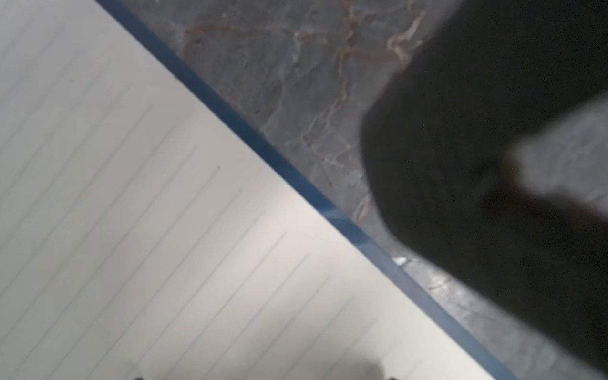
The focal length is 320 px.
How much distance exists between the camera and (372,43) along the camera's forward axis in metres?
0.102

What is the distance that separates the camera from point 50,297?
9.2cm

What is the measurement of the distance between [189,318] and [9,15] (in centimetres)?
10.8

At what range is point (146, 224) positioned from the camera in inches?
3.75

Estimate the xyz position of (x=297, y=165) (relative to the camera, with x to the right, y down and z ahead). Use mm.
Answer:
(-3, -7, 100)

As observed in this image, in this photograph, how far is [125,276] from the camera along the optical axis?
94 millimetres

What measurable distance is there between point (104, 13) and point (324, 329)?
4.54 inches

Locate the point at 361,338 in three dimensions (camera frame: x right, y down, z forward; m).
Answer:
(0.017, 0.043, 0.099)

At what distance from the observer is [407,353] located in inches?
3.92

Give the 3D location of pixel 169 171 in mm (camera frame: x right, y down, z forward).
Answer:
(-42, -5, 96)

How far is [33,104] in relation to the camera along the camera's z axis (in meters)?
0.094

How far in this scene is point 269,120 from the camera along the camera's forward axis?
0.100 meters

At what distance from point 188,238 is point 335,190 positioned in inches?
1.89

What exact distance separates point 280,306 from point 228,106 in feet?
0.198

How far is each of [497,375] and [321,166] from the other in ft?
0.260

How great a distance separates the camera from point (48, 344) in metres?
0.091

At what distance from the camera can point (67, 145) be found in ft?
0.310

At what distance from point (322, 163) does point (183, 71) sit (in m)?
0.051
